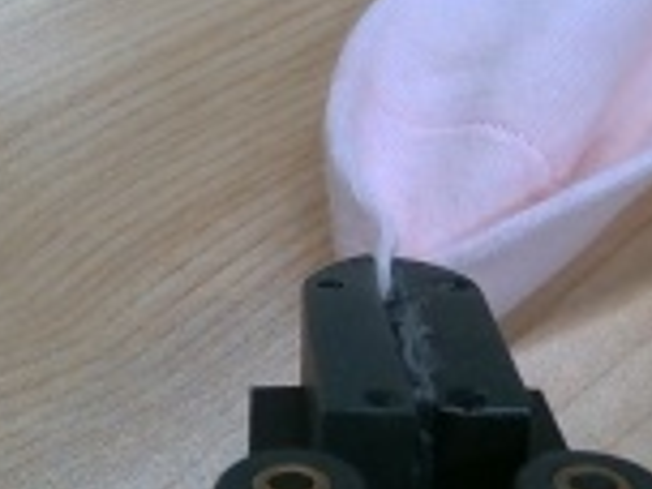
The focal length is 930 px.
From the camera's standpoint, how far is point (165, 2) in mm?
145

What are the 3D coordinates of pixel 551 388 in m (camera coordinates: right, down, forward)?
(0.028, 0.018, 0.116)

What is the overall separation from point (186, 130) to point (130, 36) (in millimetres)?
20

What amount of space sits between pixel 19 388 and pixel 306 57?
6.5 centimetres

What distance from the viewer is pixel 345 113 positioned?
4.48 inches

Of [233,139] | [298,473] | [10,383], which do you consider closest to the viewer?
[298,473]

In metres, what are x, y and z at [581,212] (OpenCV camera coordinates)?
(0.030, -0.004, 0.111)

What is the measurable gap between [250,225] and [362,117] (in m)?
0.022

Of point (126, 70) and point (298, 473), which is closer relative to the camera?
point (298, 473)

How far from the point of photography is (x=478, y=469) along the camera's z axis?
2.93 inches

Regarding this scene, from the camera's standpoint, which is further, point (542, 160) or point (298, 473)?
point (542, 160)

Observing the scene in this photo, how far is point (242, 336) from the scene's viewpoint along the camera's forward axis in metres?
0.115

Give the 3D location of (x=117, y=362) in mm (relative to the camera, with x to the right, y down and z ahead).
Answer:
(-25, 14, 111)

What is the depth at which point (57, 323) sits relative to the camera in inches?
4.44

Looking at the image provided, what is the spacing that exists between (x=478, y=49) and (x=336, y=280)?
0.044m

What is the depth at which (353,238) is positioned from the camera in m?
0.107

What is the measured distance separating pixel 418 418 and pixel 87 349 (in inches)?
2.03

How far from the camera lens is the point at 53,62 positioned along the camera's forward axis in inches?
5.34

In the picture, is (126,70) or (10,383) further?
(126,70)

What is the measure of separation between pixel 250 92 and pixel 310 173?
1.7 cm

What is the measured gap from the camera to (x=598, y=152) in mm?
124

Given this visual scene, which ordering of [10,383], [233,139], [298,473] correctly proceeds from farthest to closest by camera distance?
[233,139], [10,383], [298,473]

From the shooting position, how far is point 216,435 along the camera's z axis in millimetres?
107
